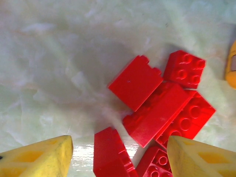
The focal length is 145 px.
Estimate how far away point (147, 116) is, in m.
0.130
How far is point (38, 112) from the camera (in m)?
0.144
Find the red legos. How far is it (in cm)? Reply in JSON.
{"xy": [158, 111], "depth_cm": 13.0}
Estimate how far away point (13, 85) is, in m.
0.139
